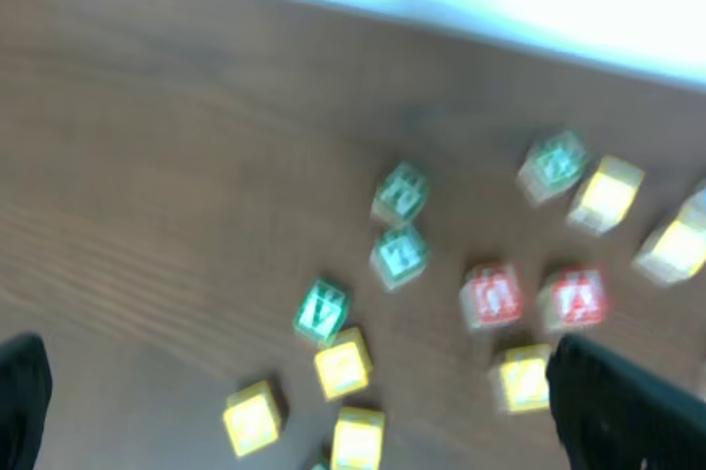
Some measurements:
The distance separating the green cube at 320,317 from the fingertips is 28.3 cm.
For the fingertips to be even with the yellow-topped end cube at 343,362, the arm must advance 19.7 cm.
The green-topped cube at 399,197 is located 31.5 cm from the end effector's fingertips.
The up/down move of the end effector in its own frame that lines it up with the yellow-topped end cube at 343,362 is 19.8 cm down.
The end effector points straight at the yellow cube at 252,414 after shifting 2.7 cm to the left and 22.3 cm down.
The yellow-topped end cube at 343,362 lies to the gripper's right.
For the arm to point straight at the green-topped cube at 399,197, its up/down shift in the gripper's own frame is 11.6 cm down.
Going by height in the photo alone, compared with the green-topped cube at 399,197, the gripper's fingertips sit lower.
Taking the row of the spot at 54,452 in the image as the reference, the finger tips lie above it.
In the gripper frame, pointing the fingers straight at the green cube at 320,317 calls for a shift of 1.9 cm to the right and 17.8 cm down.
